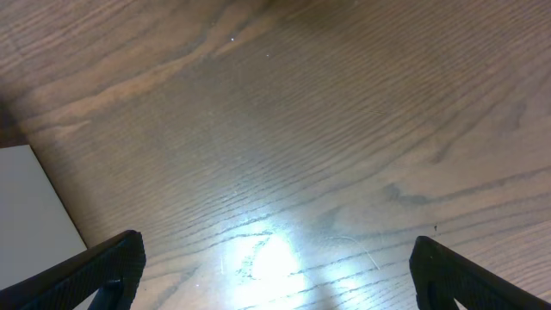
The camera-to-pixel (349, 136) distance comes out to 265 millimeters.
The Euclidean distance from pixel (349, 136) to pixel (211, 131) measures 133 millimeters.
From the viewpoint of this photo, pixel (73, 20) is 260 millimeters away.
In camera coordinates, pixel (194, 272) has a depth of 295 millimeters.
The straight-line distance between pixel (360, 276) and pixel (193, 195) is 190 millimeters.
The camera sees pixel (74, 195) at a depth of 288 millimeters.
